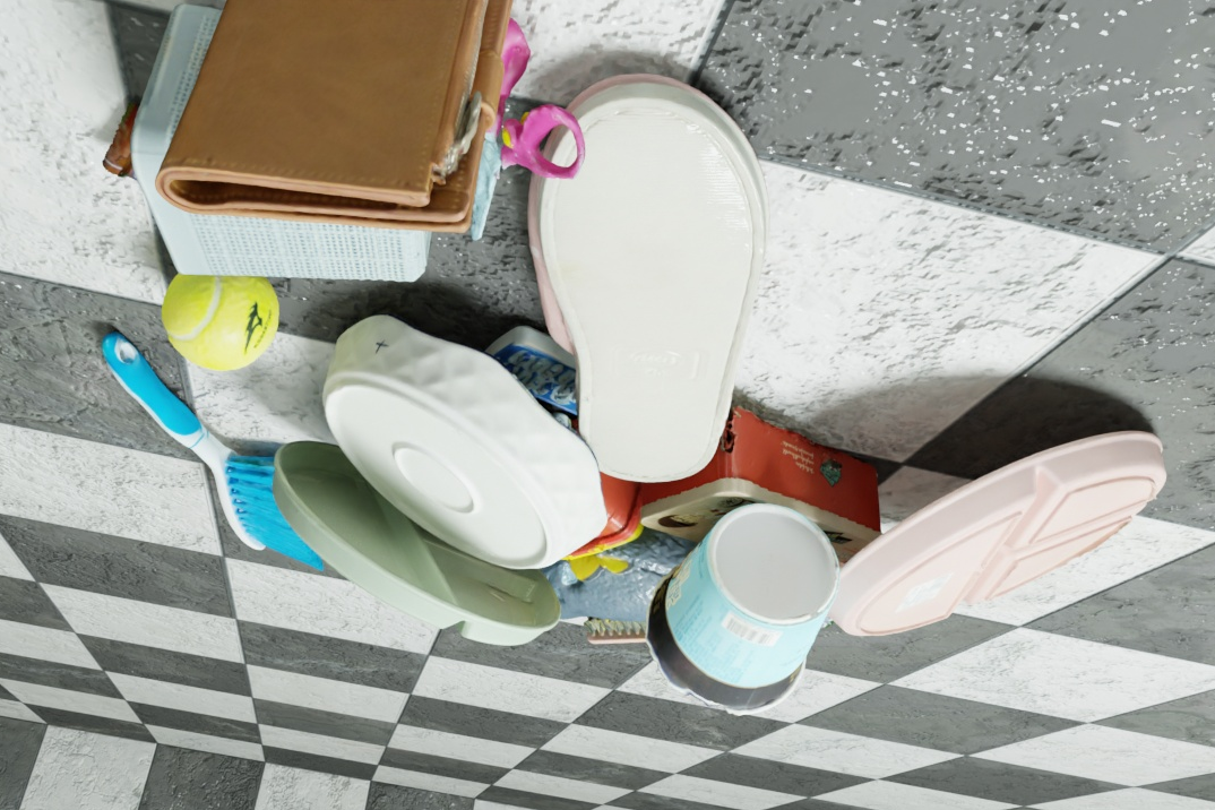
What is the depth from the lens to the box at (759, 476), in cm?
70.2
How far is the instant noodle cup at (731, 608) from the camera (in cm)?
64.8
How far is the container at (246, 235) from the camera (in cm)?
45.2
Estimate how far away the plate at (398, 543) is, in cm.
73.2
